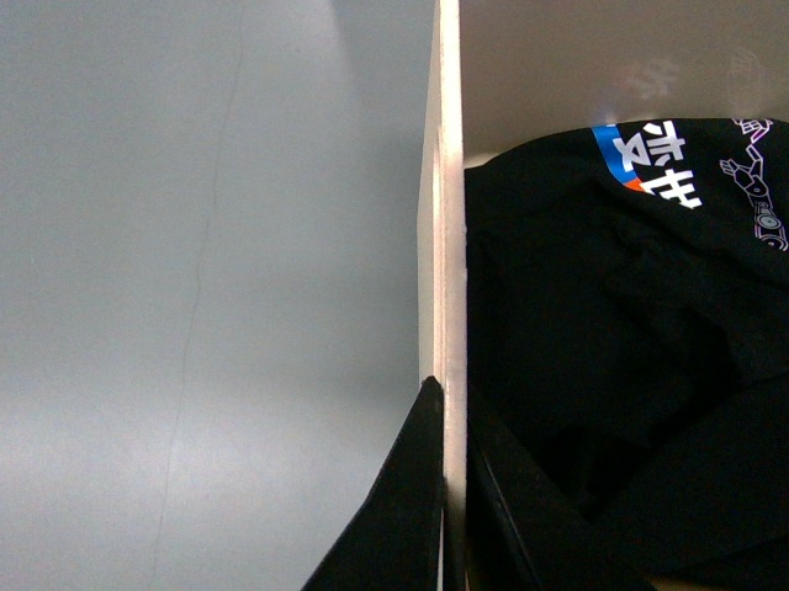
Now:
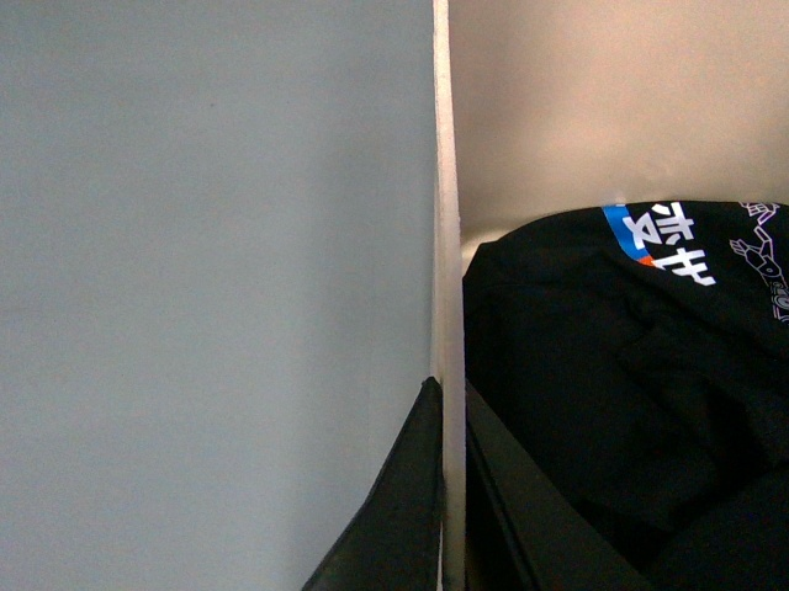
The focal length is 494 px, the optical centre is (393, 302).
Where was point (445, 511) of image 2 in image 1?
on the gripper
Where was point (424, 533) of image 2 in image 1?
on the gripper
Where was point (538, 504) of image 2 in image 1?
on the gripper
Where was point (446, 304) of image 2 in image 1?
moved
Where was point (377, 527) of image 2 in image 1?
on the gripper
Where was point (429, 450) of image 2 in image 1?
on the gripper
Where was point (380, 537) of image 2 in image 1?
on the gripper
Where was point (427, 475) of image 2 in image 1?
on the gripper
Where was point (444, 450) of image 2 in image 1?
on the gripper
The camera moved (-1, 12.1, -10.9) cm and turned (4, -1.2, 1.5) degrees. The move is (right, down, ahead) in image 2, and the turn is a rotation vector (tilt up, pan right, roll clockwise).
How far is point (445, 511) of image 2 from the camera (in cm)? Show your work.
Match in image 1: it moves with the camera, so can't triangulate
Depth by eye ≈ 7.5 cm
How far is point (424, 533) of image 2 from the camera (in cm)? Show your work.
Match in image 1: it moves with the camera, so can't triangulate
Depth by eye ≈ 6.2 cm
